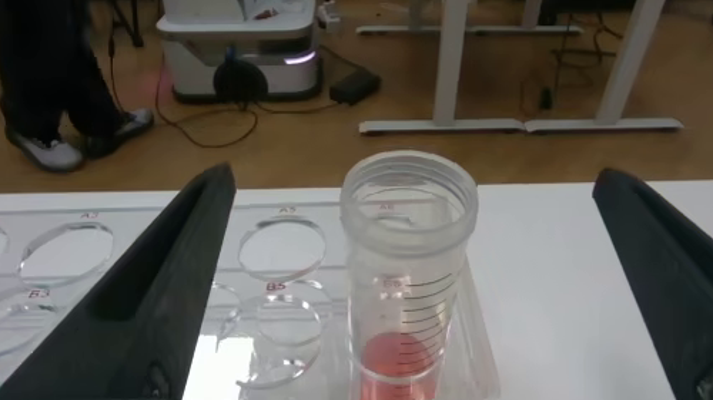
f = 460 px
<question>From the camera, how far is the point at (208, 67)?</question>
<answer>1.75 m</answer>
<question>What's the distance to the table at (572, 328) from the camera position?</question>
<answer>0.21 m</answer>
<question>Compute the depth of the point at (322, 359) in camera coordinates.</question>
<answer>0.19 m</answer>
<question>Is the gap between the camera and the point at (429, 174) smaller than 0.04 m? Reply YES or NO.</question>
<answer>NO</answer>
